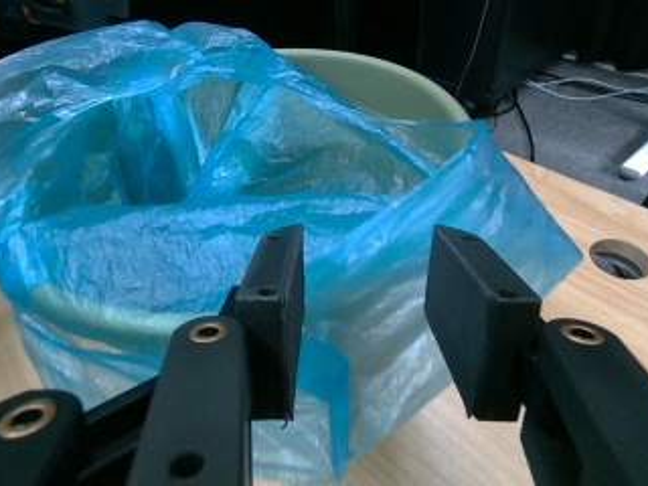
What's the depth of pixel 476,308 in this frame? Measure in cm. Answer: Roughly 7.5 cm from the viewpoint.
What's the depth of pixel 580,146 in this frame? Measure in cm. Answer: Roughly 153.3 cm from the viewpoint.
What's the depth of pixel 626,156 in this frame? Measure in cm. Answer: Roughly 146.8 cm from the viewpoint.
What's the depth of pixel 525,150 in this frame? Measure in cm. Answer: Roughly 153.9 cm from the viewpoint.
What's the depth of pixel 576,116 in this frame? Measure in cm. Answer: Roughly 167.2 cm from the viewpoint.
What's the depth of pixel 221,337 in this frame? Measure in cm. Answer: Roughly 6.7 cm from the viewpoint.
